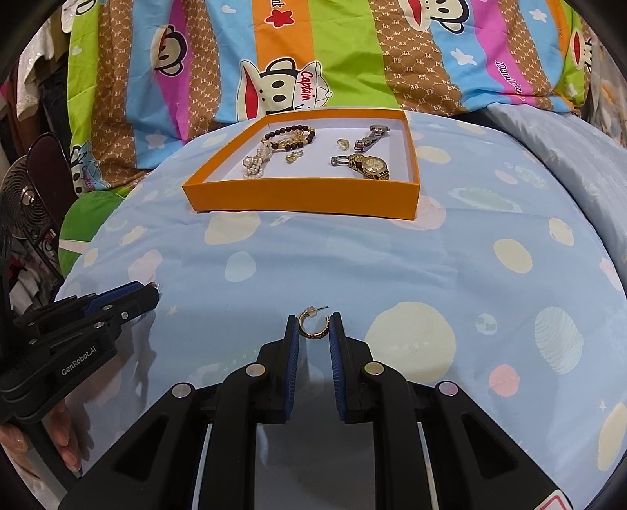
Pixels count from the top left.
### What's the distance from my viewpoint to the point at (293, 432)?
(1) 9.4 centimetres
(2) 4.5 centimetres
(1) 9.4 centimetres

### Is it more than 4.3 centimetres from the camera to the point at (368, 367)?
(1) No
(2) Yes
(2) Yes

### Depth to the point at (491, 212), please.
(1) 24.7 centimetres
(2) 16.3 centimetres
(2) 16.3 centimetres

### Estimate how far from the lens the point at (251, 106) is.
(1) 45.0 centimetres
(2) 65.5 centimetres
(1) 45.0 centimetres

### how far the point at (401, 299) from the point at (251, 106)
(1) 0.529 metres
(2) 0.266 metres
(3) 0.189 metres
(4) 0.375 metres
(1) 0.529 metres

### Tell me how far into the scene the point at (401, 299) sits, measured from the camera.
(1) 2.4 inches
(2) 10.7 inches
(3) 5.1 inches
(3) 5.1 inches

